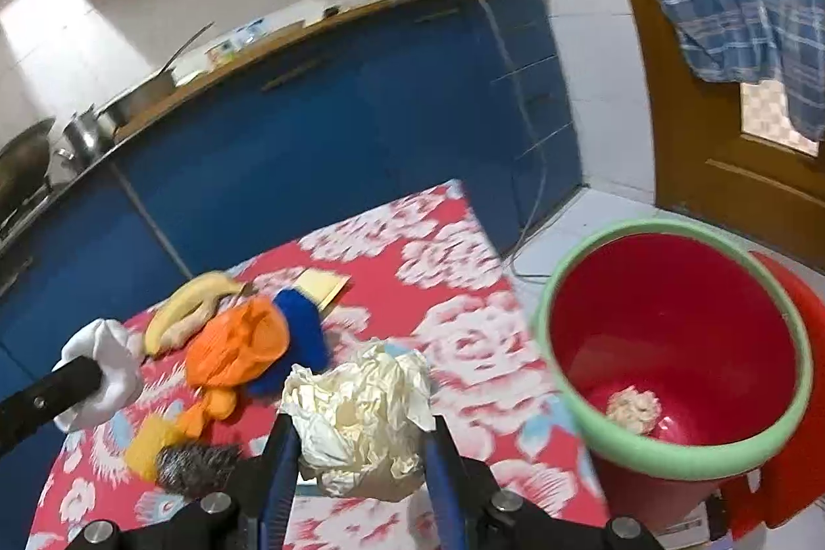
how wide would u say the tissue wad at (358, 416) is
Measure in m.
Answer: 0.039 meters
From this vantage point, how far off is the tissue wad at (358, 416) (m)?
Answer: 0.111 meters
